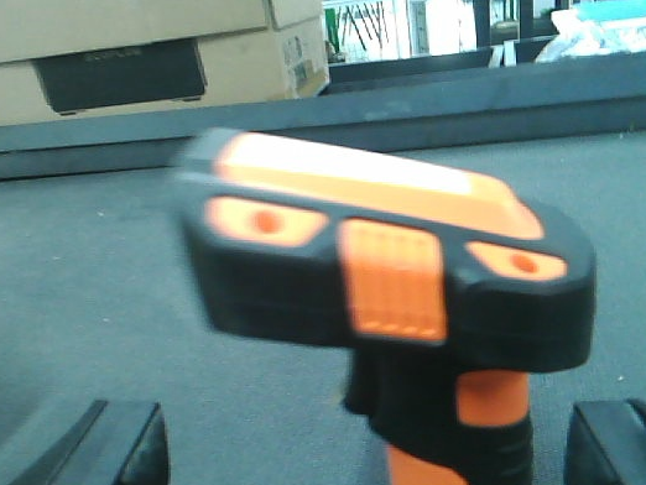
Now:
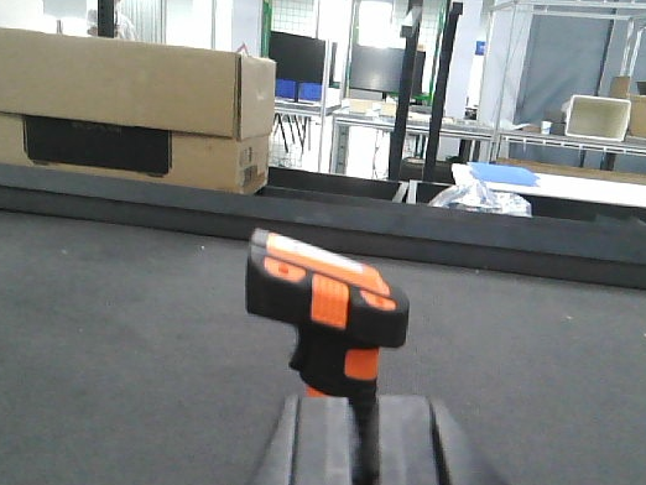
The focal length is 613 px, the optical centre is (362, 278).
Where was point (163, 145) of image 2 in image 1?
[191, 58]
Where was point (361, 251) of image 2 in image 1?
[456, 142]
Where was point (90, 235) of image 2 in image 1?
[133, 187]
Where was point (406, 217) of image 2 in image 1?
[509, 80]
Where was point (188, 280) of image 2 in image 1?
hidden
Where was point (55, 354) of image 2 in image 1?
[69, 362]
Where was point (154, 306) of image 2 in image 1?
hidden
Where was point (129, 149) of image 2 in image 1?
[155, 73]
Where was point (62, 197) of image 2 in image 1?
[98, 148]
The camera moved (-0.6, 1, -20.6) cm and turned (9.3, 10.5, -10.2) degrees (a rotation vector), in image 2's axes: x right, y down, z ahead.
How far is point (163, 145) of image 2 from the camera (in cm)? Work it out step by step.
Match in image 1: (191, 58)
Lens distortion: small
Corrected for the turn = (191, 58) rotated by (-9.3, -10.5, 10.2) degrees = (109, 118)
Disparity in x = 109 - 163 = -54 px
Pixels from centre = 109 - 362 = -253 px
Depth = (focal length * move right - pixels from centre * move ahead) / disparity = (613 * (-0.6) - (-253) * (-20.6)) / (-54) = (-367.8 - 5211.8) / (-54) = -5579.6 / (-54) = 103.3 cm
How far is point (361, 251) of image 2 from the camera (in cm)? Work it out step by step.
Match in image 1: (456, 142)
Lens distortion: small
Corrected for the turn = (456, 142) rotated by (-9.3, -10.5, 10.2) degrees = (356, 253)
Disparity in x = 356 - 361 = -5 px, too small to triangulate
Depth ~ 101.1 cm
